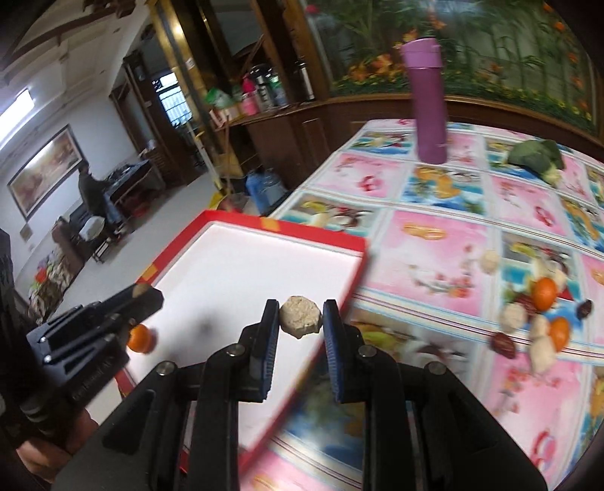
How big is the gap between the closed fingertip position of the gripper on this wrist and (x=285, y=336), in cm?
7.7

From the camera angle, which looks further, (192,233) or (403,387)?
(192,233)

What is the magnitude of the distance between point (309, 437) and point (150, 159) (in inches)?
165.99

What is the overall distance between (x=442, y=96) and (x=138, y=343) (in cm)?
53.3

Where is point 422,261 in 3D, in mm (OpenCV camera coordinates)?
(126, 13, 214)

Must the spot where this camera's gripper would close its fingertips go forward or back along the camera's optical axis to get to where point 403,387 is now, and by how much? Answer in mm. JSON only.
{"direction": "back", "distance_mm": 74}

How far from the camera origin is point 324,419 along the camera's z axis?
5.43 inches

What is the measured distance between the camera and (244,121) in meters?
1.461

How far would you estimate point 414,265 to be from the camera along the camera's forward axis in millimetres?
214

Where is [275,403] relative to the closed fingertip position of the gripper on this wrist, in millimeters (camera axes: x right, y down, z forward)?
(-20, 85, 24)

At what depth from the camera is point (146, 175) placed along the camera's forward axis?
9.442 ft

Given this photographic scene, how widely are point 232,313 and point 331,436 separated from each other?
15.1 centimetres

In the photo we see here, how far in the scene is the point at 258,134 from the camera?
1491mm

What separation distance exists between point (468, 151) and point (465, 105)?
79.7 centimetres

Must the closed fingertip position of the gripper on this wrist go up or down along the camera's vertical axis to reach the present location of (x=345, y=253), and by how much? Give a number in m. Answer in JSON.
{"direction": "up", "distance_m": 0.032}

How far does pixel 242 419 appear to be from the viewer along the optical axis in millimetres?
147

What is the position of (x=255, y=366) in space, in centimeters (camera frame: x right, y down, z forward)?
(-1.5, 4.0, 7.1)

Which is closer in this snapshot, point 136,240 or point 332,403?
point 332,403

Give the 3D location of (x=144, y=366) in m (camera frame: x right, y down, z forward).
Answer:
(-0.174, 0.132, 0.194)

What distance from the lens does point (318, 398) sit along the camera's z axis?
15.2cm

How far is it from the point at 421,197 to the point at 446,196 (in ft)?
0.124

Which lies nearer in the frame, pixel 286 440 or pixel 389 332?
pixel 286 440

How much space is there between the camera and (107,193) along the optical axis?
7.596ft

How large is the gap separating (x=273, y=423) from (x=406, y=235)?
0.228 m

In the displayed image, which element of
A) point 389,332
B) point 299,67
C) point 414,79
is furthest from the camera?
point 299,67

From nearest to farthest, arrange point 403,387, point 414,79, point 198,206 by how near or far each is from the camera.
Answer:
point 403,387 → point 414,79 → point 198,206

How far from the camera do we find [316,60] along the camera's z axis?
1026 mm
